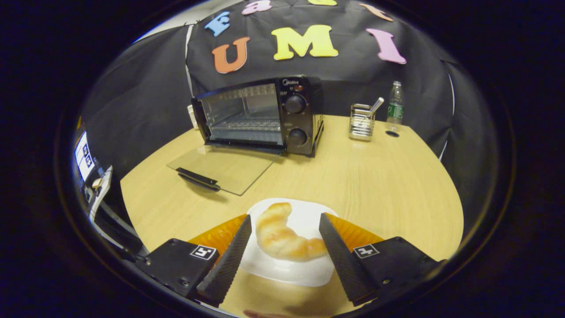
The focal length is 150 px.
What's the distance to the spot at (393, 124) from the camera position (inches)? 15.6
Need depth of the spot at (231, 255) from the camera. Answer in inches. 2.9
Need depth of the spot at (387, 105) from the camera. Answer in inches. 20.2
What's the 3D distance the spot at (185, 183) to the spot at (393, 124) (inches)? 27.6
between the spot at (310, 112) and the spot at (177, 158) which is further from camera spot at (177, 158)
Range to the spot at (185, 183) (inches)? 11.0
